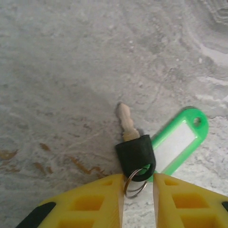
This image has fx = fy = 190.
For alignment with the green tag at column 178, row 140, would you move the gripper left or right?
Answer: From the hand's current position, the green tag at column 178, row 140 is to the right.
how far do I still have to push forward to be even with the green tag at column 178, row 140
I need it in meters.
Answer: In the pointing direction, the distance still to close between the jaws and the green tag at column 178, row 140 is 0.019 meters.
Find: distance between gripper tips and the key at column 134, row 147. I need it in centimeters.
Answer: The key at column 134, row 147 sits 1.9 centimeters from the gripper's fingertips.
